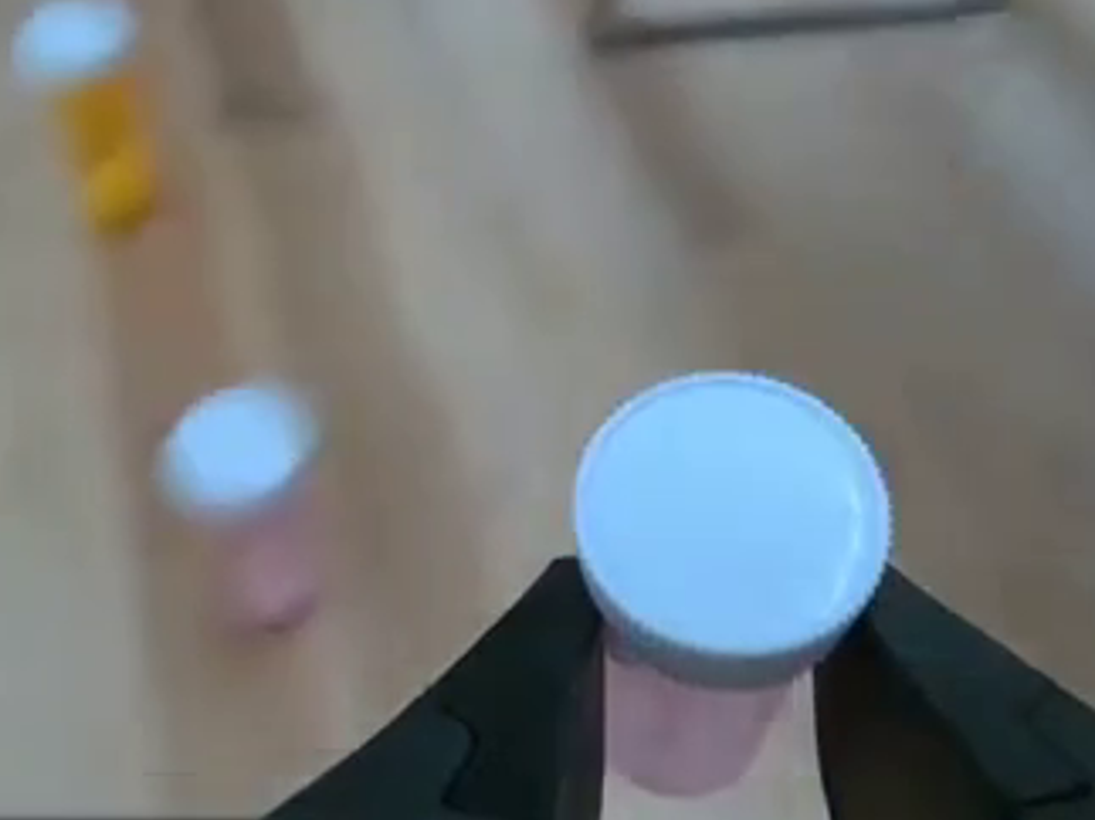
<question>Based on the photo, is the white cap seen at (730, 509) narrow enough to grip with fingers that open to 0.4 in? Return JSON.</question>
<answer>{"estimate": false}</answer>
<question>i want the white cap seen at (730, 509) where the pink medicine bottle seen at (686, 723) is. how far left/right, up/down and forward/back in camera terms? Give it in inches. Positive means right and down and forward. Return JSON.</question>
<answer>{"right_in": -0.1, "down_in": 0.8, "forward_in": 0.5}</answer>
